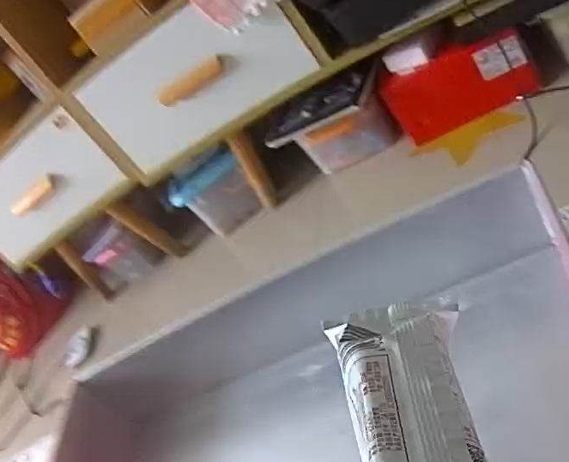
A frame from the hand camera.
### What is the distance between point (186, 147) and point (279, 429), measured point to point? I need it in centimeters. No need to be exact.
My estimate is 83 cm.

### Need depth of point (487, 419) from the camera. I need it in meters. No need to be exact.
Somewhere near 0.21 m.

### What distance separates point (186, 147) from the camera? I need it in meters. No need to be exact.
It's roughly 1.05 m from the lens.

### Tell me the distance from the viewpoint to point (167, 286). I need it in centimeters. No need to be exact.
It's about 121 cm away.

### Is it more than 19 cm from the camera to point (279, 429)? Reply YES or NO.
YES

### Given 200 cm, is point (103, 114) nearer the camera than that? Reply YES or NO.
YES

